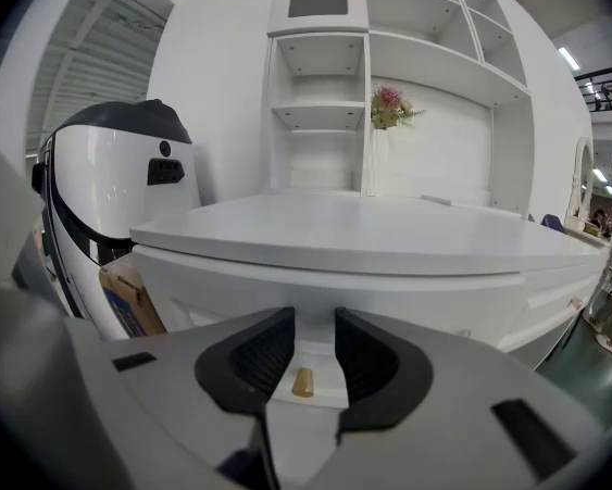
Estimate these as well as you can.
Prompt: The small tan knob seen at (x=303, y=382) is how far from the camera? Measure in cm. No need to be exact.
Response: Estimated at 13 cm.

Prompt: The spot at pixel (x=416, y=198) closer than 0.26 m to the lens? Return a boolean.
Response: false

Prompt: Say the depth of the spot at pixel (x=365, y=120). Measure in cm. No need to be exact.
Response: Close to 34 cm.

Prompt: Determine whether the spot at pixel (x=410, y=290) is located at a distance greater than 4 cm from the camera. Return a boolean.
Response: true

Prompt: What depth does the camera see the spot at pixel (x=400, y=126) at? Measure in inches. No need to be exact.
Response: About 20 in.

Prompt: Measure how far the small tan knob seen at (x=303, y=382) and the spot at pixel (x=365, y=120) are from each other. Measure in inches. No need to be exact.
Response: Somewhere around 20 in.

